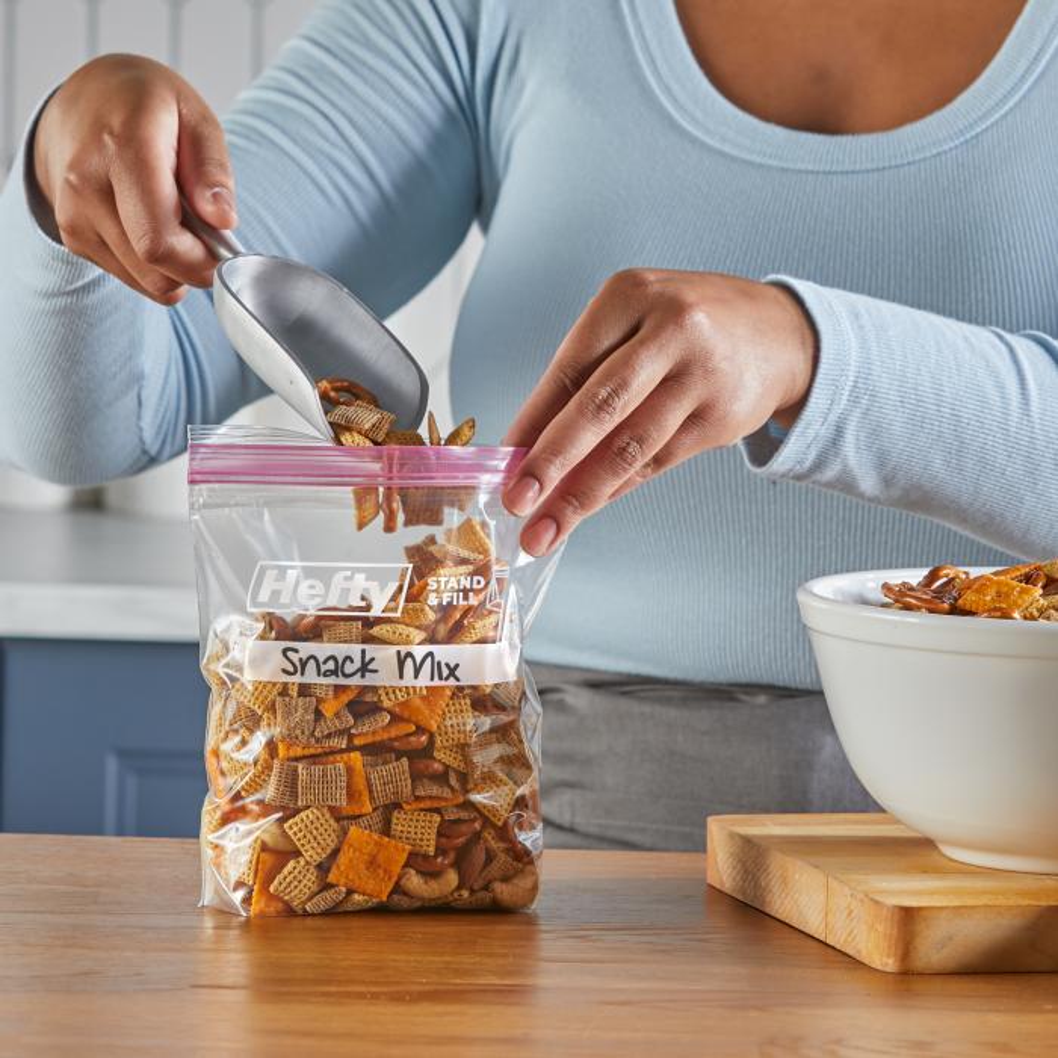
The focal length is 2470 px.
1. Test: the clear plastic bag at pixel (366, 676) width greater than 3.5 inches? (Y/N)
Y.
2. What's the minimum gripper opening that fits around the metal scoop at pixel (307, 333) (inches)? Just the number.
2.4
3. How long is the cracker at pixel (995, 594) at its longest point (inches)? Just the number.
1.4
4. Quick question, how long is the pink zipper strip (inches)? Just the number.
5.6
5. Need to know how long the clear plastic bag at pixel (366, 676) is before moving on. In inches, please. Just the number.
7.8
